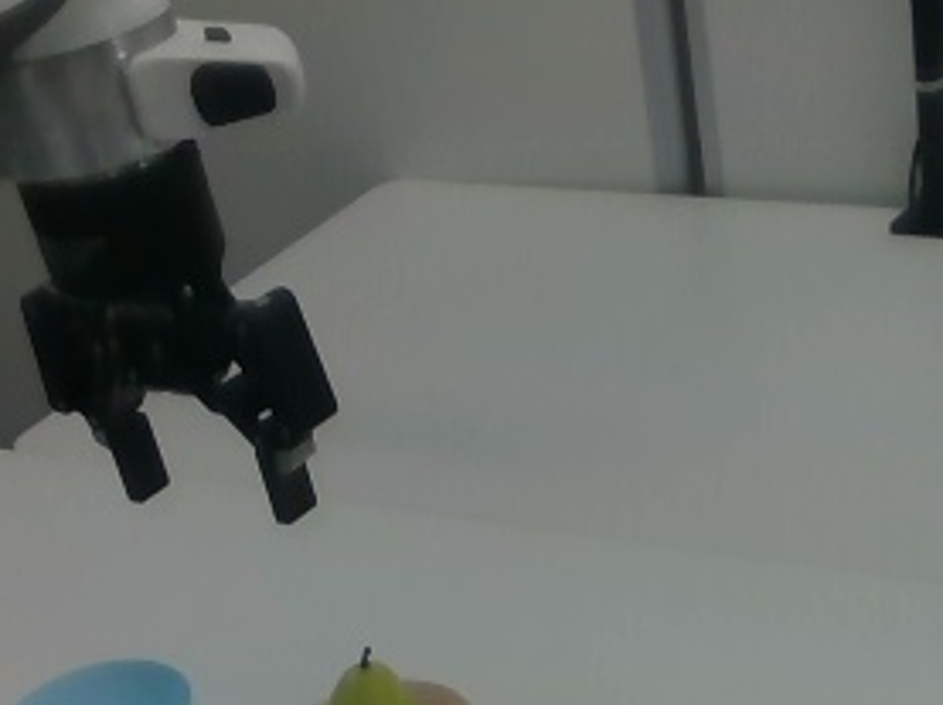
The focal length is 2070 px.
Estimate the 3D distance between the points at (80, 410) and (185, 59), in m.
0.196
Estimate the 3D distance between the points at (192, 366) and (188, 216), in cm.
6.4
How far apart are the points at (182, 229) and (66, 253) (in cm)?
4.8
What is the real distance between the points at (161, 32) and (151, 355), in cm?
13.6
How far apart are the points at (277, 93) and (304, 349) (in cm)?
10.5
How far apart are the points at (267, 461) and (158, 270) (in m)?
0.094
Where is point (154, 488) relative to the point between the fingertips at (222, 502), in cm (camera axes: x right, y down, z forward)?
-3.6, -0.8, 2.2
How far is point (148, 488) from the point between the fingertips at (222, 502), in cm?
4.4
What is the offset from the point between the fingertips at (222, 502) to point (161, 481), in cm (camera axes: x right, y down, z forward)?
-3.4, -1.1, 2.5
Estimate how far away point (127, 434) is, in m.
0.947
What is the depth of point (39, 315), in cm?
91.7
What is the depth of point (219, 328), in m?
0.869
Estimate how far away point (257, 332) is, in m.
0.850
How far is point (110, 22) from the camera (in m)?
0.800
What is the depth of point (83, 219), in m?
0.835
